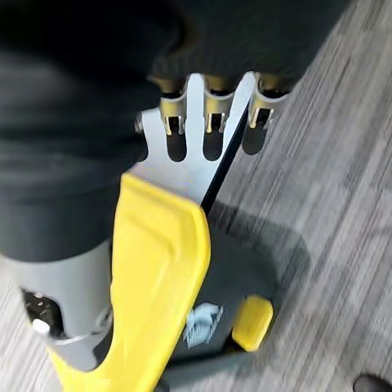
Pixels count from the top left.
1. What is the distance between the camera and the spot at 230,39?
6.6 centimetres
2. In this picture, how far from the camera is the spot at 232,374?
63.7 centimetres
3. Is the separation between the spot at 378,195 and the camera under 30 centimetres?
No
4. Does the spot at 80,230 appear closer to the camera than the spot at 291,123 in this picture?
Yes
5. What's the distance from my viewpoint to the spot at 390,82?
72.1 centimetres
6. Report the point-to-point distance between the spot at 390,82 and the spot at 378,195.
30.4 centimetres
